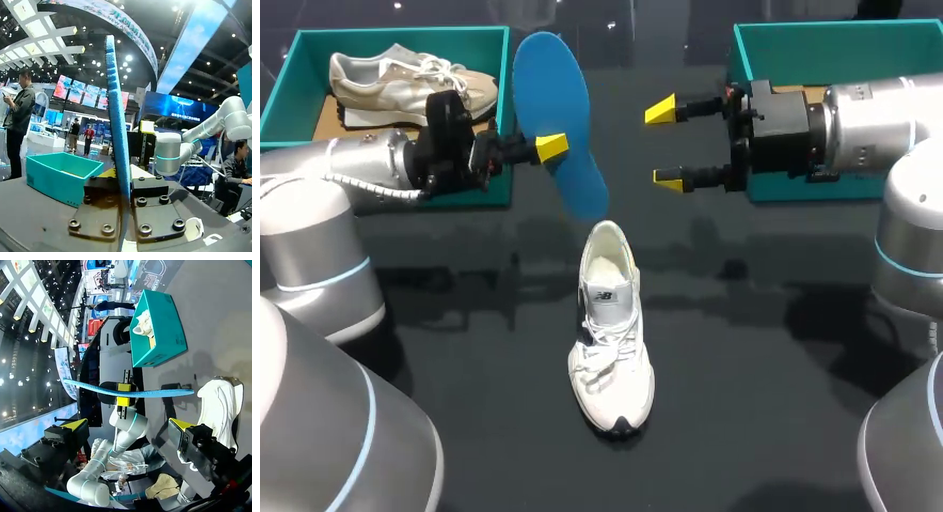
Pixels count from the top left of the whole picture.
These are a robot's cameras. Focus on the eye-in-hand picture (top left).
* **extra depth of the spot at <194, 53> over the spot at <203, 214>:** 3.04 meters.
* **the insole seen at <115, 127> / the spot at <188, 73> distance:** 6.06 meters.
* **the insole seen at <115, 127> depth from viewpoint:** 0.06 meters.
